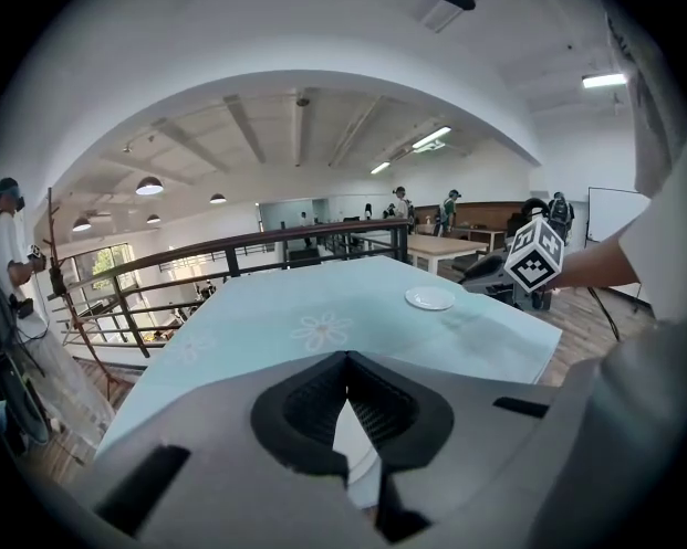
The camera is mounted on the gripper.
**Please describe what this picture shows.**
The picture shows a wide-angle view from a gripper over a pale blue surface with a flower pattern, with a railing, several people and further tables in a large white room beyond.

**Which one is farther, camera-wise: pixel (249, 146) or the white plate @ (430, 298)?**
Pixel (249, 146).

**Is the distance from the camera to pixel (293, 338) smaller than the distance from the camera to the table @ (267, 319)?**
Yep.

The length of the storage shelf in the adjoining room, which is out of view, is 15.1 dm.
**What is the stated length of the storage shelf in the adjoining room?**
The stated length of the storage shelf is 15.1 dm.

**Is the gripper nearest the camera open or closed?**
It appears partly open.

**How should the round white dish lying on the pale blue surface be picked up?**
It should be grasped gently by its rim and kept level as it is lifted.

